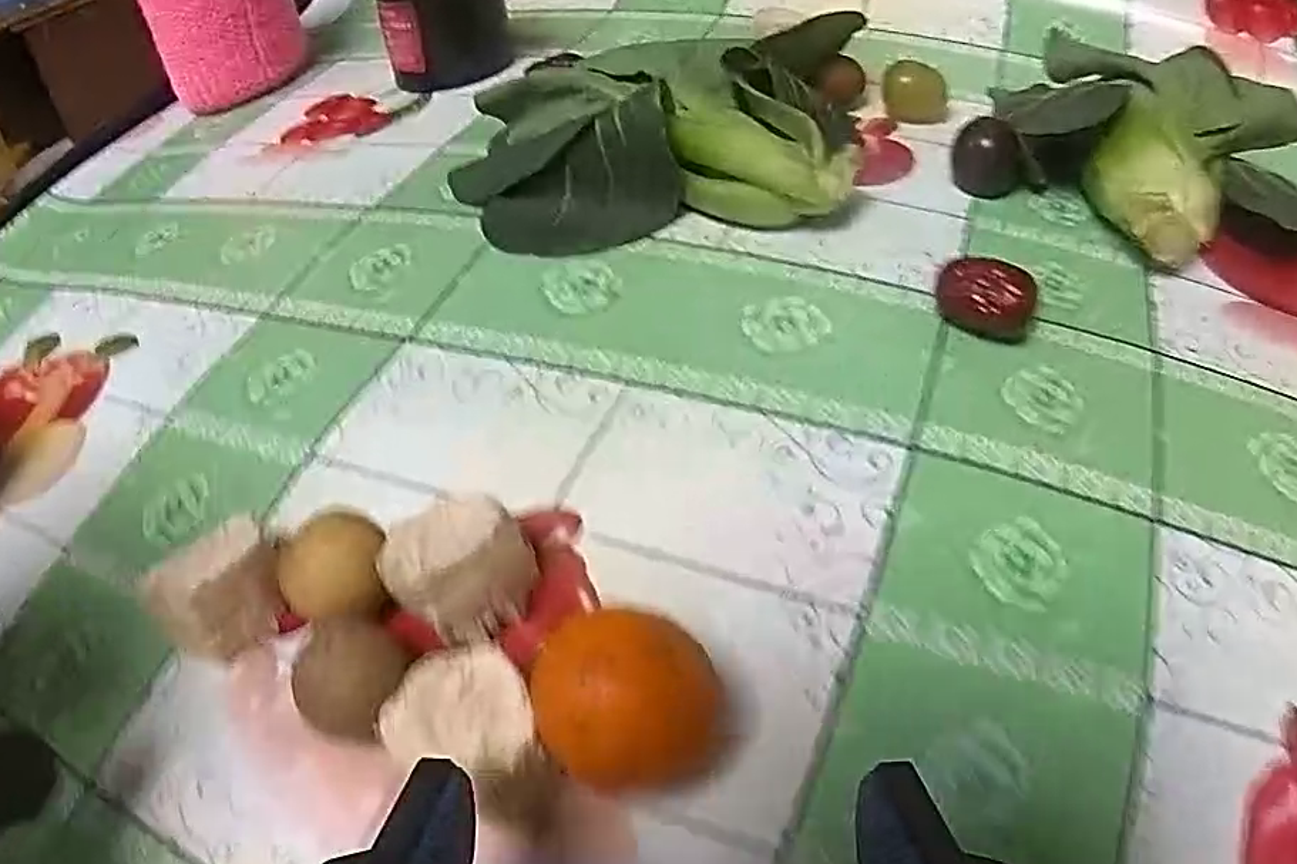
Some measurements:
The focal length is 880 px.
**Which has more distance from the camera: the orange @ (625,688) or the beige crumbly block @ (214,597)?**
The beige crumbly block

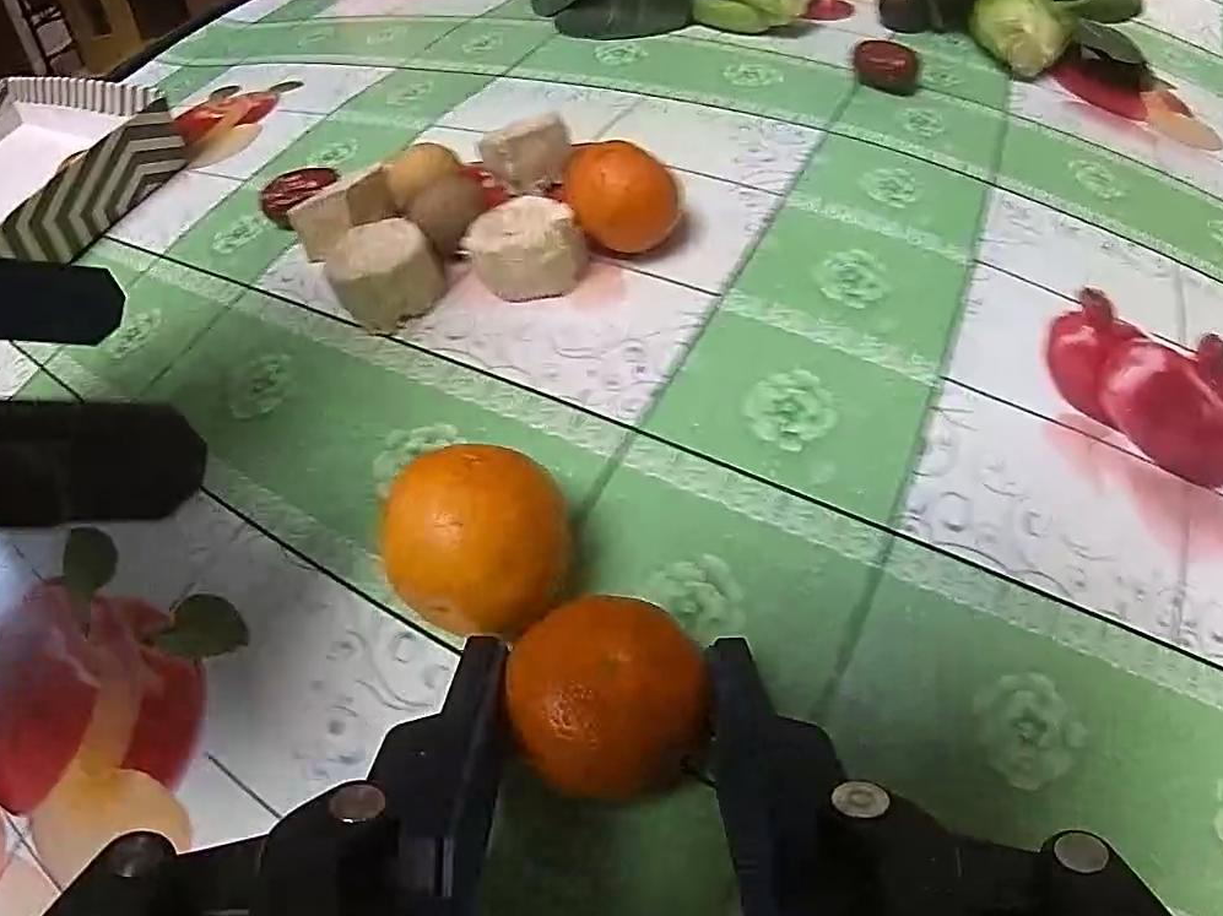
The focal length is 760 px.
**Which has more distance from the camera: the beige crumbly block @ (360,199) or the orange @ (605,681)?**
The beige crumbly block

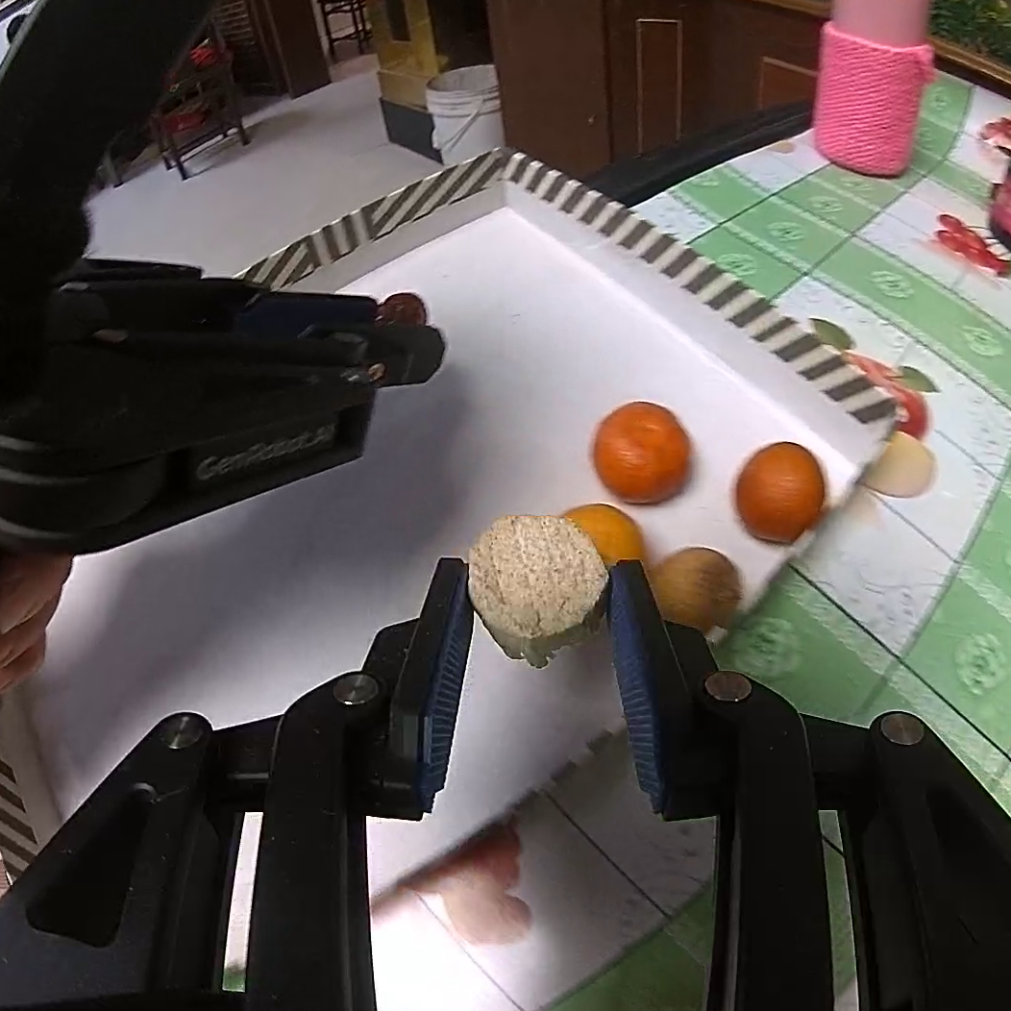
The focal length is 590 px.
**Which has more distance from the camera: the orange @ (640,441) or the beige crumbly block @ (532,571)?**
The orange

